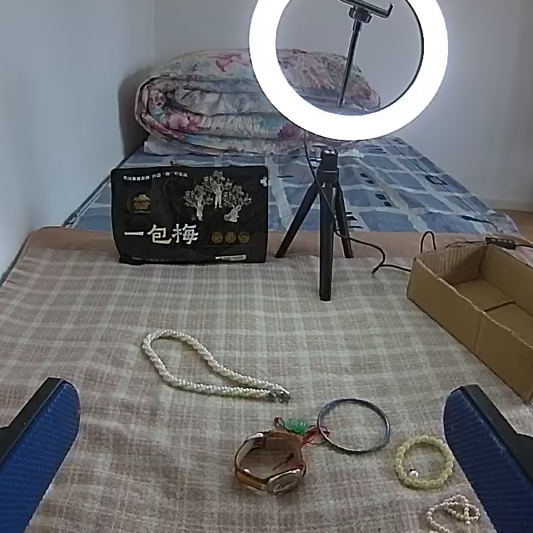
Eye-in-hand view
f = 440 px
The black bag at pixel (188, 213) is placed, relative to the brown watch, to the left in this shot.
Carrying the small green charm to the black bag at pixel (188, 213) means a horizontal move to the left in the frame.
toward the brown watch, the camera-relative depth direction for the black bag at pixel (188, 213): closer
